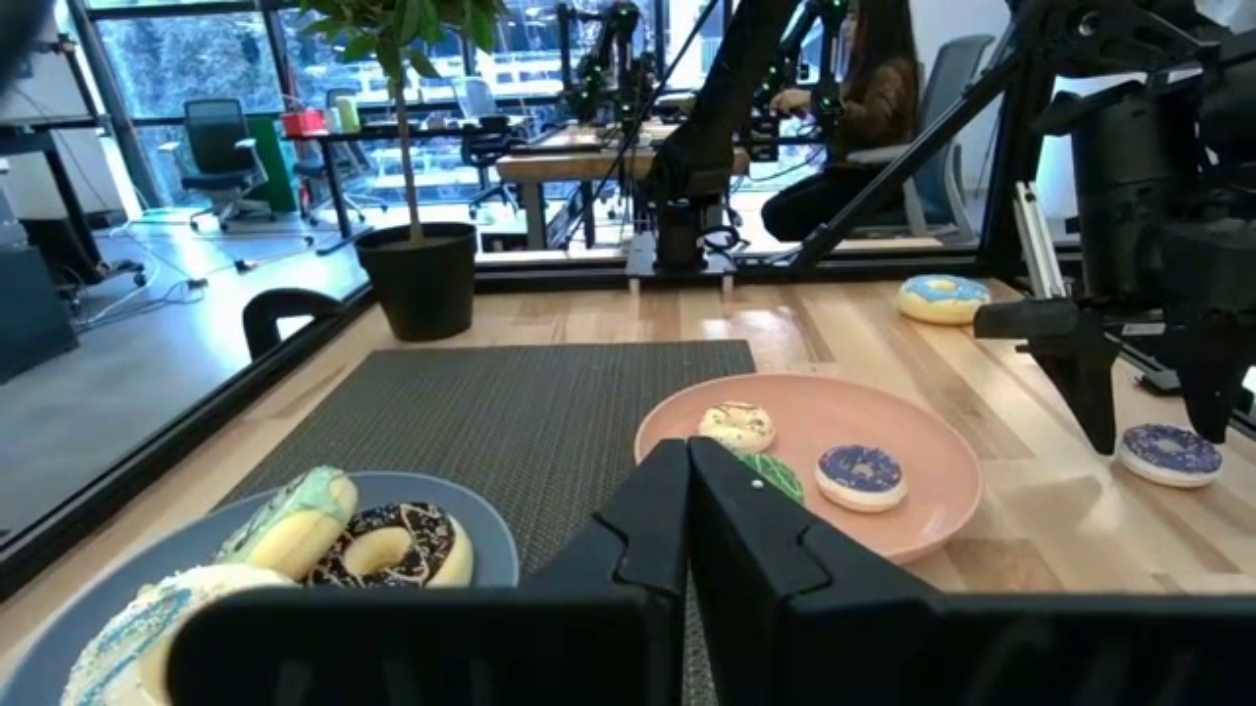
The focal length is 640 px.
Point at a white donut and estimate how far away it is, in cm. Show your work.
Position in the image: (734, 422)
Opposite edges: (707, 410), (772, 443)
Size in pixels = sqrt((772 - 707)^2 + (443 - 410)^2) = 73 px
Actual size: about 4.4 cm
Distance from the camera = focal length * actual size / size in pixels = 640 * 4.4 / 73 = 38.6 cm
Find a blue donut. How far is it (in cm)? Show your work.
Position in the image: (966, 291)
Opposite edges: (903, 288), (986, 288)
Size in pixels = 986 - 903 = 83 px
Actual size: about 7.6 cm
Distance from the camera = focal length * actual size / size in pixels = 640 * 7.6 / 83 = 58.6 cm
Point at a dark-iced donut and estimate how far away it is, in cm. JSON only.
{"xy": [403, 546], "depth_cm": 28.0}
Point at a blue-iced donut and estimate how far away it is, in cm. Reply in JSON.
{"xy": [1166, 452], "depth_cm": 35.5}
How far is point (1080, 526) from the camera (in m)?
0.321
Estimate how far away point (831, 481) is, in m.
0.340
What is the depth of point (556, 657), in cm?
3.5
